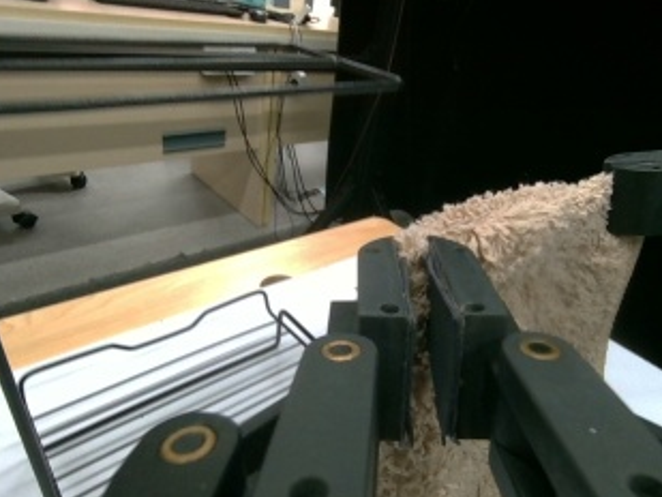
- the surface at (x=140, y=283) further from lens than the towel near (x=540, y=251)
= yes
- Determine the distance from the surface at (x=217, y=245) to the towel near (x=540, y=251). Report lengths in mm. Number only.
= 1635
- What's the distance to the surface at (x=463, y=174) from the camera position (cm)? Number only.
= 149.9
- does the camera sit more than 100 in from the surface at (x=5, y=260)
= no
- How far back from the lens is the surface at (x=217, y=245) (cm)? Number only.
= 171.3
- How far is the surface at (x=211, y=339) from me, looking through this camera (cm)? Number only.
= 43.8
